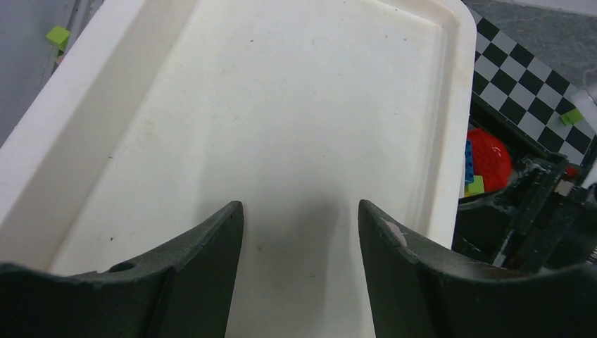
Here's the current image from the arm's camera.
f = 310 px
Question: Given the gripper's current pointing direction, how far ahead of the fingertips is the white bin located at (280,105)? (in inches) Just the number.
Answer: 2.3

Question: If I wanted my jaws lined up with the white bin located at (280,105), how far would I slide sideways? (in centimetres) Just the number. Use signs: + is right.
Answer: -1.1

